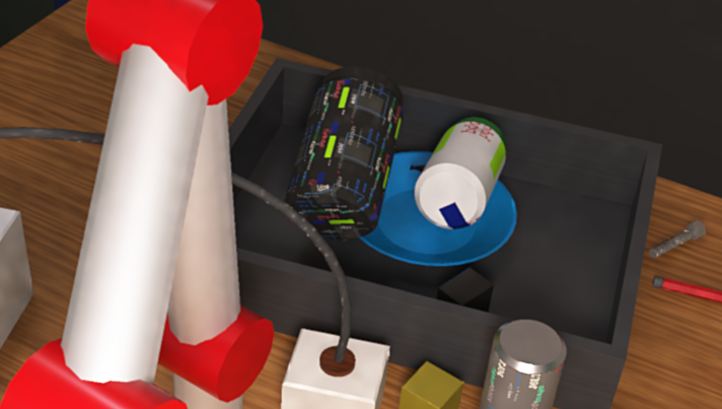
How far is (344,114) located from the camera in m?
1.047

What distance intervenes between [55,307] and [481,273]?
38.7cm

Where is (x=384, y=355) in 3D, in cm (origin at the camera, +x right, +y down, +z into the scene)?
(1.9, 12.0, 92.0)

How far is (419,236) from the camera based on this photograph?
3.630 ft

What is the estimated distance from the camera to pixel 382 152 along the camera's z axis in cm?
104.7

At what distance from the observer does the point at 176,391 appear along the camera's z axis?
0.746 metres

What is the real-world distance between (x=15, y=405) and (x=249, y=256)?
0.469 meters

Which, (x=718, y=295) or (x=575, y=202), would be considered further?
(x=575, y=202)

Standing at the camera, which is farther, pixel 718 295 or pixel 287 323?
pixel 718 295

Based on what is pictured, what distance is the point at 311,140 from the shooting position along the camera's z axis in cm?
104.4

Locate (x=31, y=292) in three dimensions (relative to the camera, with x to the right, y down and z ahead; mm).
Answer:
(-290, 78, 1017)

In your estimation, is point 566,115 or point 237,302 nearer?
point 237,302

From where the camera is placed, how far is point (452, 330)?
3.097ft

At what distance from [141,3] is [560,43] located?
2.097 metres

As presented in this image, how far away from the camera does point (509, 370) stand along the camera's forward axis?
82.4 cm

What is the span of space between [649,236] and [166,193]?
714mm

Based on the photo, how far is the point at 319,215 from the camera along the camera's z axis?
103.9 cm
